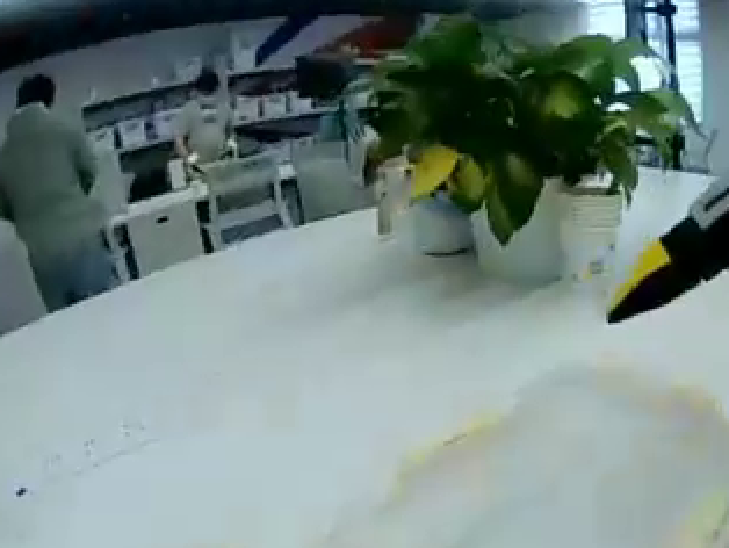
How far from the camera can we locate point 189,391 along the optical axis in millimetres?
431

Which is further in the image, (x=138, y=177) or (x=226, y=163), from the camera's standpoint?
(x=138, y=177)

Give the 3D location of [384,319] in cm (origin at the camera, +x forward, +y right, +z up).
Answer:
(51.4, 2.0, -4.7)

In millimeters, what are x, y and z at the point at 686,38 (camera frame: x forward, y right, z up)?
(4078, 3277, 2768)

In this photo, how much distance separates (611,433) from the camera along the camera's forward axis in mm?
276

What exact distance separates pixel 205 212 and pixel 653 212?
260.0cm

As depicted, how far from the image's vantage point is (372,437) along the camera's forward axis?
322mm

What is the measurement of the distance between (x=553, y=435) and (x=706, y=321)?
0.803 ft

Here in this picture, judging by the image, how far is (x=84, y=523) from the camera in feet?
0.883

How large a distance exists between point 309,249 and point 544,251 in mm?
450

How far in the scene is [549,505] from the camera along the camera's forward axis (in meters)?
0.231

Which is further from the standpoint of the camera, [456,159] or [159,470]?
[456,159]

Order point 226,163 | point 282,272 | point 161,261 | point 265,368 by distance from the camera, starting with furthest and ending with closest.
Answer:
1. point 226,163
2. point 161,261
3. point 282,272
4. point 265,368

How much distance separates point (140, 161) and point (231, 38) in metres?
1.903

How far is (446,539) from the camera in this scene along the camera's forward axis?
0.735 ft

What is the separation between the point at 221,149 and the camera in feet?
13.426

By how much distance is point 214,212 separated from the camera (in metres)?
2.854

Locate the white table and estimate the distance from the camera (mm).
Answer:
(140, 368), 501 mm

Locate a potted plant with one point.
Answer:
(521, 138)
